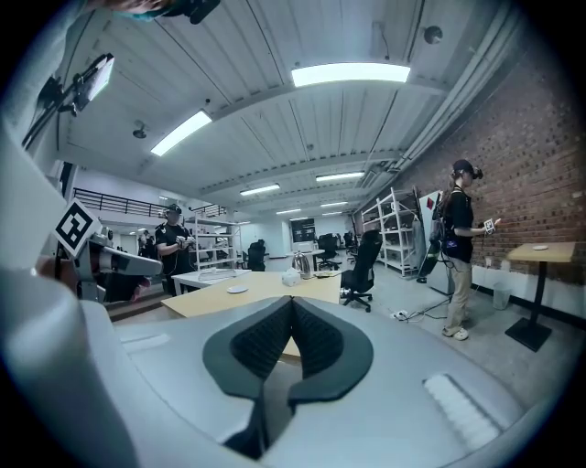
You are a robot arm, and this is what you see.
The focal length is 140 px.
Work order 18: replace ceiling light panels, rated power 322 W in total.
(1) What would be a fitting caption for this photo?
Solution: A wrist camera's wide view of a busy workshop with people, tables and shelving.
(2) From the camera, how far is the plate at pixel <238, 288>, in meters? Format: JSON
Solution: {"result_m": 0.92}
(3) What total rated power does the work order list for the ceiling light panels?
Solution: The work order lists a total rated power of 322 W.
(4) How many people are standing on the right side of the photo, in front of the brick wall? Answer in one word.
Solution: One
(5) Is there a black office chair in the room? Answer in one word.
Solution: Yes
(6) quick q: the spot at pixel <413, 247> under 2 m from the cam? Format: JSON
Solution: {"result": false}
